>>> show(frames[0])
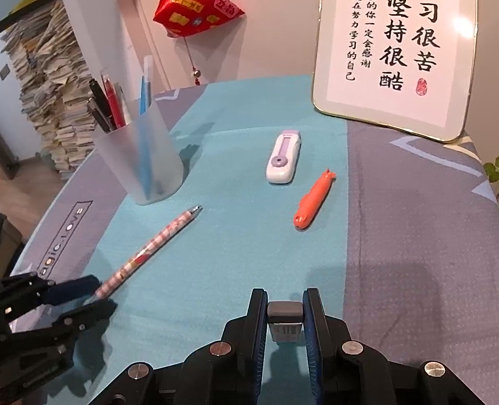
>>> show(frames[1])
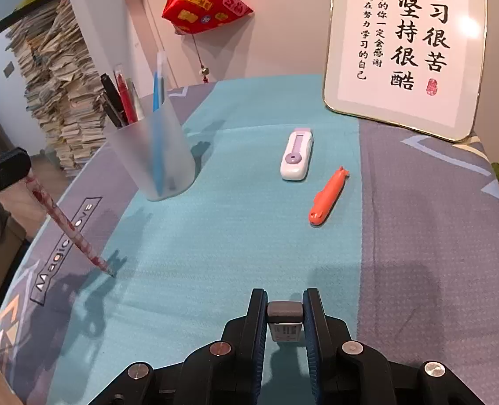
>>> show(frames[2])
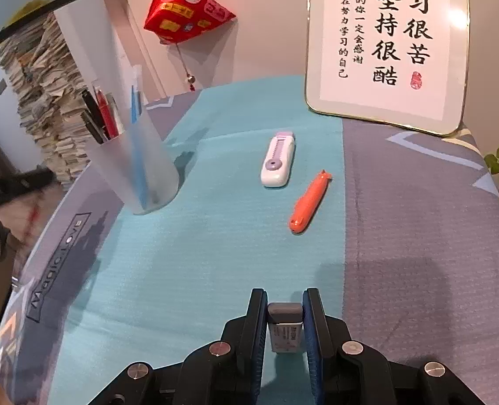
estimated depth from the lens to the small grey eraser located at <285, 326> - 11.3 centimetres
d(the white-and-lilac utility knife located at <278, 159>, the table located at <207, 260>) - 11.2 centimetres
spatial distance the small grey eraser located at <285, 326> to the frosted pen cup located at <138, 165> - 20.4 centimetres
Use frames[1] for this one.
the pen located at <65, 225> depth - 17.8 centimetres
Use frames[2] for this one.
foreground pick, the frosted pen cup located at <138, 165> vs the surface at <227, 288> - The surface at <227, 288>
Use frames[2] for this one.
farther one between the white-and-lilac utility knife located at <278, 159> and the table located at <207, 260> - The white-and-lilac utility knife
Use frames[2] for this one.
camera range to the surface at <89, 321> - 20.5 centimetres
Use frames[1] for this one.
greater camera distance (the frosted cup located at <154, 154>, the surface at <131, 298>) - The frosted cup located at <154, 154>
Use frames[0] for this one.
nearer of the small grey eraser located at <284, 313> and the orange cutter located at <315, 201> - The small grey eraser
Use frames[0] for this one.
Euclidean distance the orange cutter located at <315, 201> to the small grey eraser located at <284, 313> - 12.6 centimetres
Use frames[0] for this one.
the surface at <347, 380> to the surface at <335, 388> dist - 0.5 centimetres
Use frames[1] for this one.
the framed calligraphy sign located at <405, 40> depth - 23.4 centimetres
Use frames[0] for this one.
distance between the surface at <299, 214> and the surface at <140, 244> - 15.3 centimetres
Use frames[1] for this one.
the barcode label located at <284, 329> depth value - 11.7 centimetres
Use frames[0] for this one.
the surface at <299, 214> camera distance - 21.3 centimetres
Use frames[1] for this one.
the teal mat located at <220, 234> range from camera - 23.5 centimetres
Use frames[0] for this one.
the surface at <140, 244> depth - 24.7 centimetres
